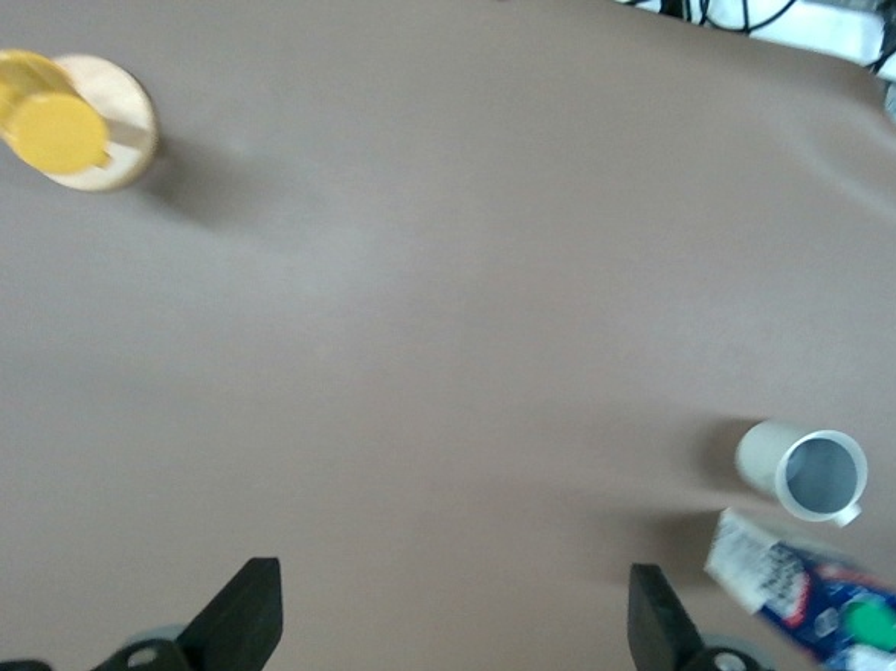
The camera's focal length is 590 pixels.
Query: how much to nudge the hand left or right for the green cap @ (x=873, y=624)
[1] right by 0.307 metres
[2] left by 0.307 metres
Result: [1]
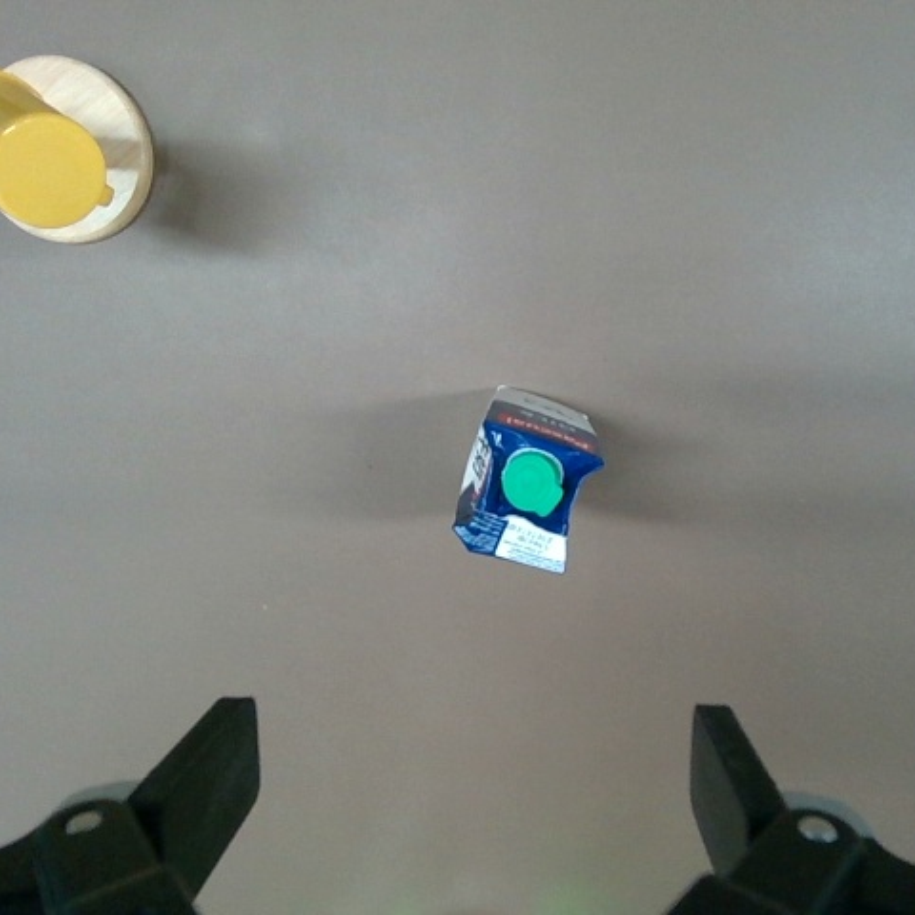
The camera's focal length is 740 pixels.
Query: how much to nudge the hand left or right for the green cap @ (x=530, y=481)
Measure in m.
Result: right by 0.014 metres
